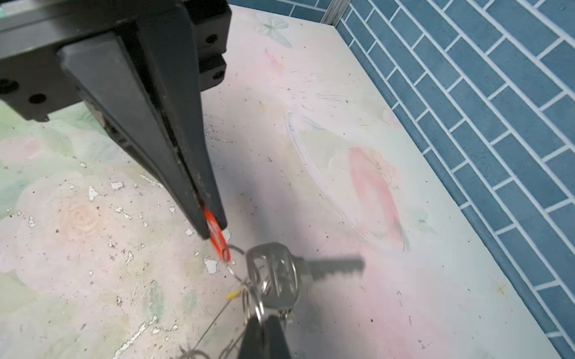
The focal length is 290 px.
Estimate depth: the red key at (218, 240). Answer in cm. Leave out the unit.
11.1
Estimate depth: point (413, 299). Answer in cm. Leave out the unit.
40.4
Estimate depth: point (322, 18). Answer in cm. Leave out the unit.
80.9
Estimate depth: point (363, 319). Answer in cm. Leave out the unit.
35.4
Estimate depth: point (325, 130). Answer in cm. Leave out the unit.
51.3
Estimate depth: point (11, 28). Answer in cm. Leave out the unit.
7.8
